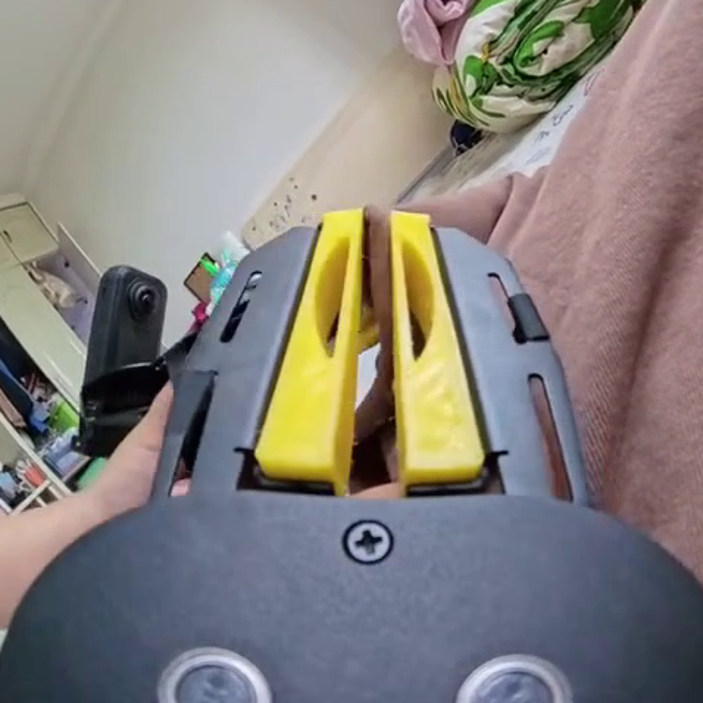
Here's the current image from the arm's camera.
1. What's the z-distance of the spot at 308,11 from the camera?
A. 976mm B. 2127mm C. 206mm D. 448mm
B.
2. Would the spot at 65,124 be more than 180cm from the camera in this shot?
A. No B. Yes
B.
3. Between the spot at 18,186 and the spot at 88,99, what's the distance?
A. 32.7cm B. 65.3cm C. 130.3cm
C.
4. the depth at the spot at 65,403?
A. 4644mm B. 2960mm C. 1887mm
B.
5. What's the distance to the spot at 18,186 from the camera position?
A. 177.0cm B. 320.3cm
B.
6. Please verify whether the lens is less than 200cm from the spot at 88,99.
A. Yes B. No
B.
